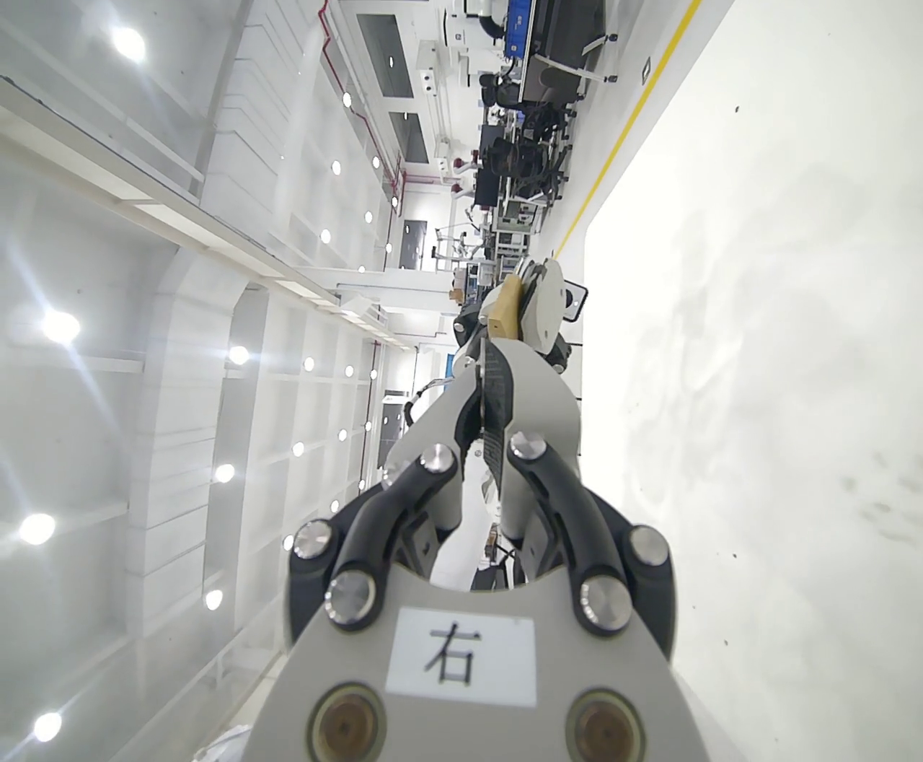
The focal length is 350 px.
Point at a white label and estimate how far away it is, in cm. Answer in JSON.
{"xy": [443, 654], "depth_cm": 5.7}
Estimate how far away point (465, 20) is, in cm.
335.2
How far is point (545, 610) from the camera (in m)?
0.06
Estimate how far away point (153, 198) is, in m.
2.46
